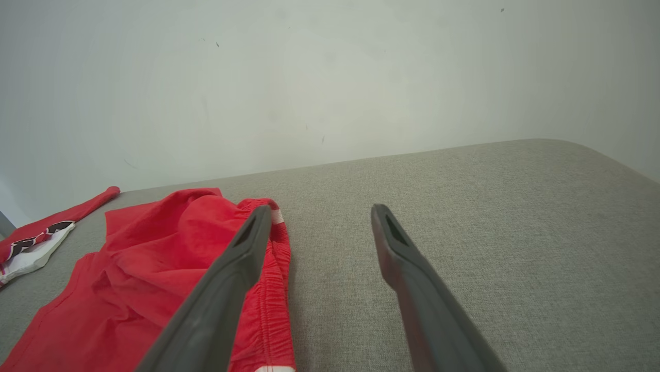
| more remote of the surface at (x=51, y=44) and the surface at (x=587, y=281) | surface at (x=51, y=44) |
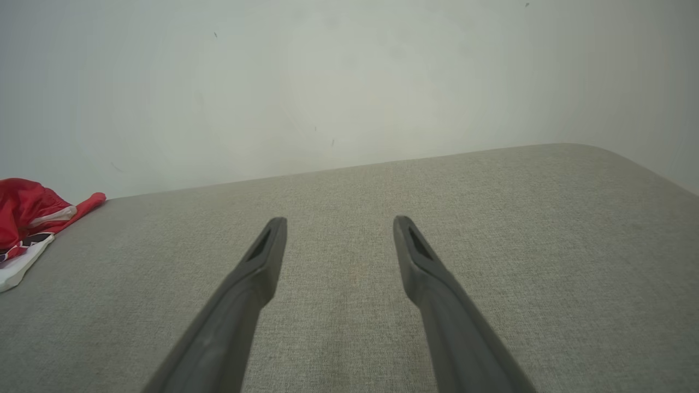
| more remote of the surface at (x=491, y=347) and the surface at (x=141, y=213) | surface at (x=141, y=213) |
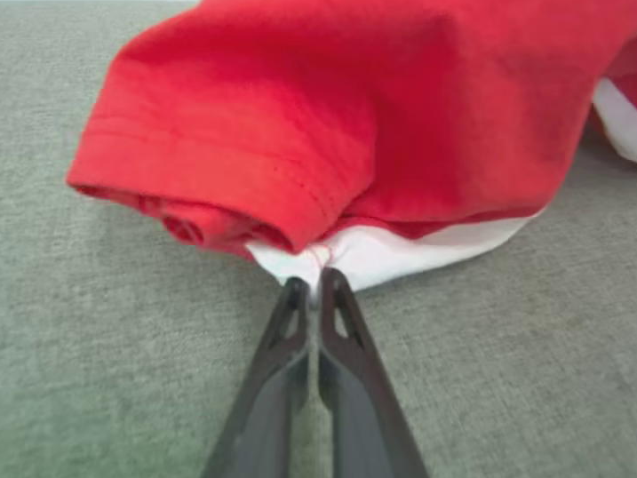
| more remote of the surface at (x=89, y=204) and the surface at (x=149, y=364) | surface at (x=89, y=204) |
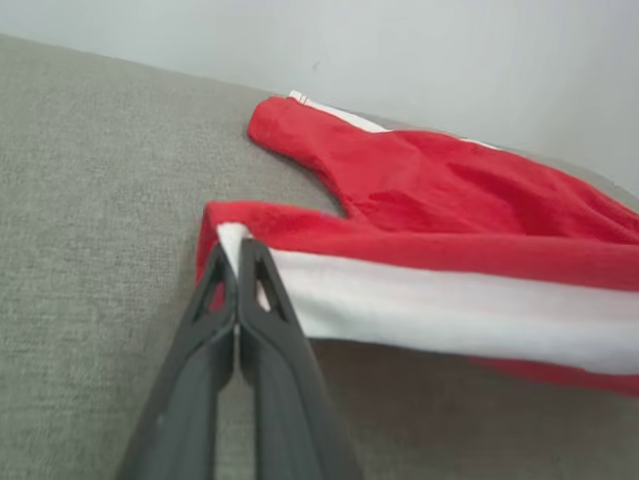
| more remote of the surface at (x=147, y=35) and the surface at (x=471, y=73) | surface at (x=471, y=73) |
